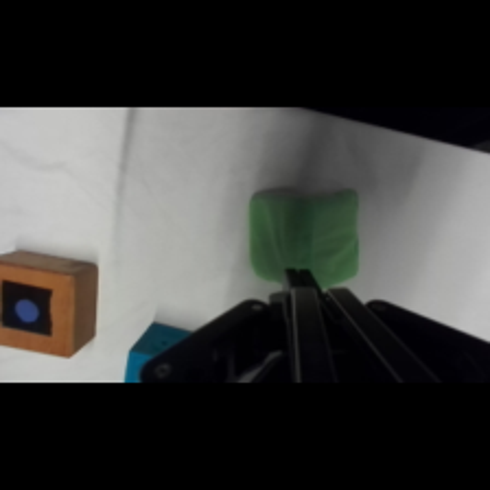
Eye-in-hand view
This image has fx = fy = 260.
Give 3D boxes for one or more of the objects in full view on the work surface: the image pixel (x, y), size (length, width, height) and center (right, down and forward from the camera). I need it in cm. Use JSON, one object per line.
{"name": "green cloth", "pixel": [287, 230], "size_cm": [9.3, 8.0, 4.2], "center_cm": [5.1, -0.7, 23.4]}

